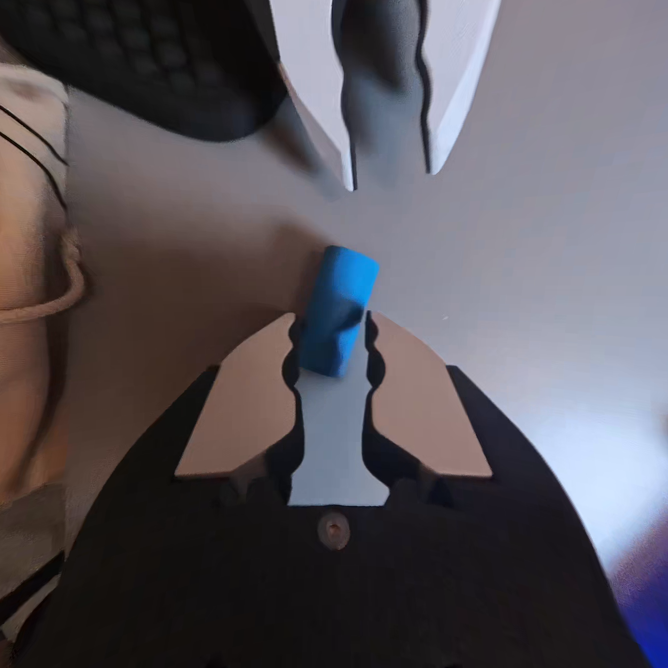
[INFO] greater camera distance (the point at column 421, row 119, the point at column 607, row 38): The point at column 607, row 38
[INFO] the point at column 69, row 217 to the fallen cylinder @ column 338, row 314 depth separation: 3.7 cm
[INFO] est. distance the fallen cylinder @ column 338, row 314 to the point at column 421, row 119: 9.1 cm
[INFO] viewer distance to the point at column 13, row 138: 14.0 cm
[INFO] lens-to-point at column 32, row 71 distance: 14.4 cm
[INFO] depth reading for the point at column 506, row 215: 15.6 cm
